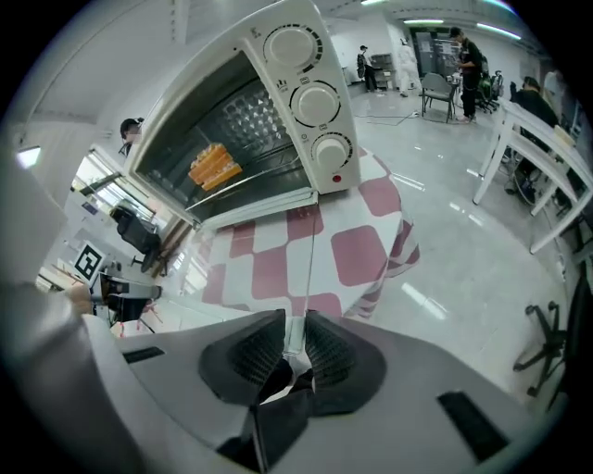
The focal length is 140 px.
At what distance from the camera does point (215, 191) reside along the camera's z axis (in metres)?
0.262

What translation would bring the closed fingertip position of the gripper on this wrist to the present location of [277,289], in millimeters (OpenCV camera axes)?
(-21, 20, 94)

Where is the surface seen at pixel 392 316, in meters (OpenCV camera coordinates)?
(0.546, 0.431, 0.644)

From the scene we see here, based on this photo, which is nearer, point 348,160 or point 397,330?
point 348,160

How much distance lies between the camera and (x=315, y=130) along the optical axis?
0.137 meters

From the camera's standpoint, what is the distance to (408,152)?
119.0 cm

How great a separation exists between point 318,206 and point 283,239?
0.283 ft

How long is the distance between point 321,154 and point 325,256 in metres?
0.138

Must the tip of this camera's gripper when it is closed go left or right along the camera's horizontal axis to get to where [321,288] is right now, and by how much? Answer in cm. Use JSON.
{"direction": "right", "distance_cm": 4.0}

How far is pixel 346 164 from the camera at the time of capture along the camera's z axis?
17.6 centimetres

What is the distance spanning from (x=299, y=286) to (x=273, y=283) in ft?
0.138

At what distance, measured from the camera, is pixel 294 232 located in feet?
0.785

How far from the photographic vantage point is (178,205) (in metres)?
0.285

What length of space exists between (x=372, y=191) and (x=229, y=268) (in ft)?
0.991

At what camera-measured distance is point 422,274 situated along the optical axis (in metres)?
0.662

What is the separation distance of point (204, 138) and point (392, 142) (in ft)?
6.849

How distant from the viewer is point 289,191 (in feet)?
0.784

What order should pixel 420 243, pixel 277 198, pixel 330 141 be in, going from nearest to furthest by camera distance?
pixel 330 141
pixel 277 198
pixel 420 243

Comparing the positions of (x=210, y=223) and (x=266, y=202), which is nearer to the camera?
(x=266, y=202)

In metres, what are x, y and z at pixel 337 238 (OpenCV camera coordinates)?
(0.063, -0.003, 0.207)

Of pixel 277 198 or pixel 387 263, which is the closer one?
pixel 387 263

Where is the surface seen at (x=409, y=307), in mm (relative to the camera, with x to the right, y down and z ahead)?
(639, 382, 618)

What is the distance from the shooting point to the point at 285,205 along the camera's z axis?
0.237 meters

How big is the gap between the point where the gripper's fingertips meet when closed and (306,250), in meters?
0.117

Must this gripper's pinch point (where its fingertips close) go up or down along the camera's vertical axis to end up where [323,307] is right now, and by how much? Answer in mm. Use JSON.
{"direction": "down", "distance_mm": 33}

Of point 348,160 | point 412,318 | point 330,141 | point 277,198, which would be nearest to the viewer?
point 330,141

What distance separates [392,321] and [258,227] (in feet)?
2.822
